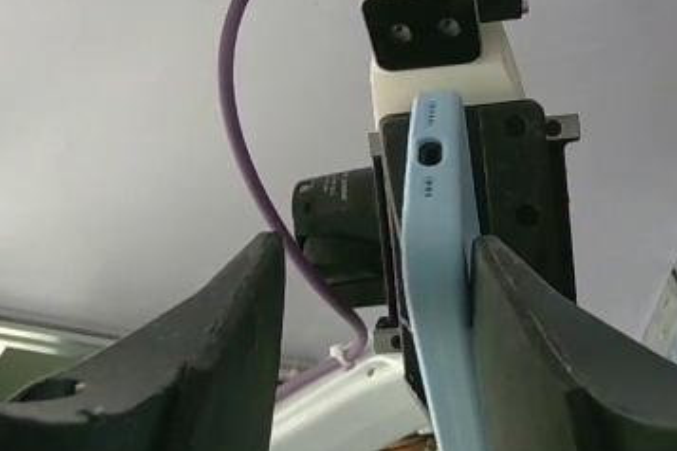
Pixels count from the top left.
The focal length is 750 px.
Query: What's the distance to the light blue case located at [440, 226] from the camera position? Roughly is fine. Don't use digits.
Result: One hundred forty-nine millimetres
Query: Which way is the light blue case, left or right of the gripper jaws?
Result: Right
